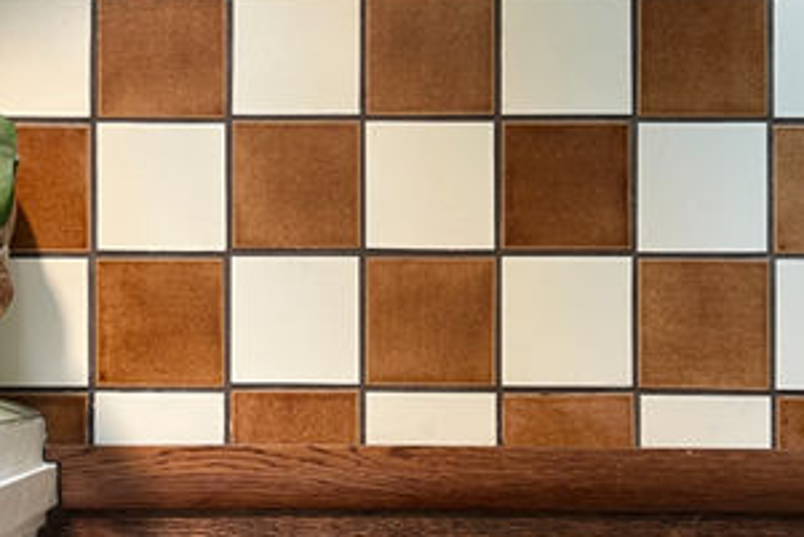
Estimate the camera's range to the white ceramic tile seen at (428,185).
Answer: I'd say 133.4 centimeters.
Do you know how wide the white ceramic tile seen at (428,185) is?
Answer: Looks like 10.7 centimeters.
